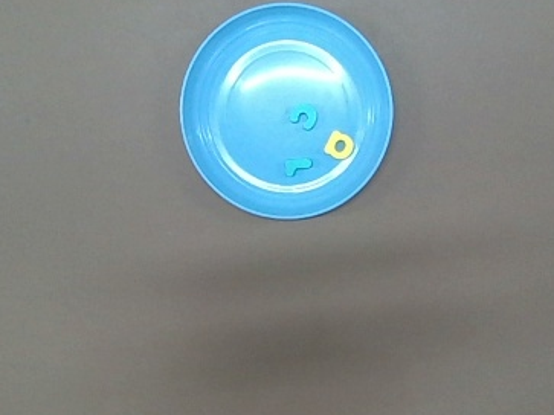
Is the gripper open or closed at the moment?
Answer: Can't tell; no gripper is visible
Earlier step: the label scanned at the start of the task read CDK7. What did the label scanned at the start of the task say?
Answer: CDK7
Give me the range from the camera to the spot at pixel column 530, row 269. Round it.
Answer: 58 centimetres
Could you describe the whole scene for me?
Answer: A shiny blue plate rests on a plain grayish-brown surface, holding two teal pieces and one yellow piece that look like small letters or numbers. Light reflects off the plate, and soft dark shadows stretch across the otherwise empty surface.
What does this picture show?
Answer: A round blue plate with three small teal and yellow pieces on it sits on a plain grayish-brown surface.
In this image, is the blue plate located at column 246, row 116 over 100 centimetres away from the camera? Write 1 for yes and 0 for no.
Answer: 0
